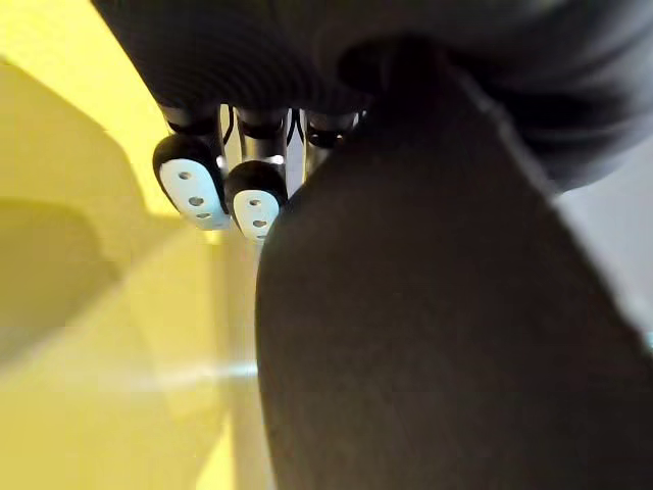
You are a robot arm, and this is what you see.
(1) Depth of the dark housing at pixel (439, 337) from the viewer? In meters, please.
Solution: 0.055 m
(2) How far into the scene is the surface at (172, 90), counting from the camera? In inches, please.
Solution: 3.1 in
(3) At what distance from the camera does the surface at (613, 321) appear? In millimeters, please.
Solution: 41 mm
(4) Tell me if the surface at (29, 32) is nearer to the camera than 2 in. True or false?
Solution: false
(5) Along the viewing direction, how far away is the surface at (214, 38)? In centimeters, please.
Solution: 6.1 cm
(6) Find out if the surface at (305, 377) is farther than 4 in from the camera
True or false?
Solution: false
